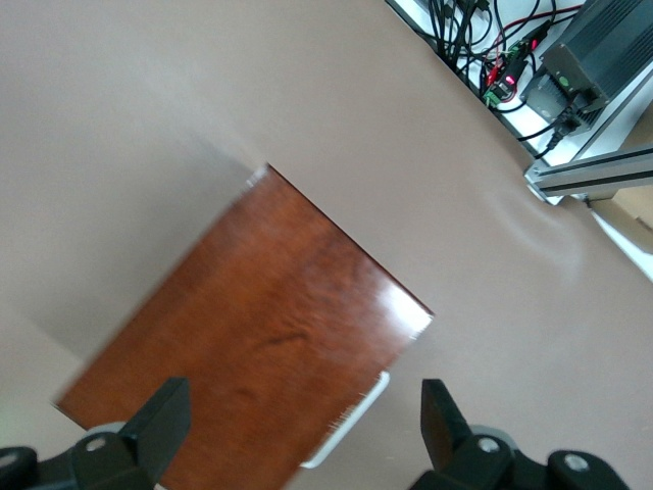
how far between the box at (255, 327) and the rail at (602, 175)
Answer in m. Format: JSON
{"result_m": 0.467}

how far between the point at (621, 301) and the point at (218, 86)
Answer in m. Format: JSON
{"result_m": 0.807}

how far between the point at (399, 284) and the point at (381, 64)
Answer in m. Format: JSON
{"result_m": 0.397}

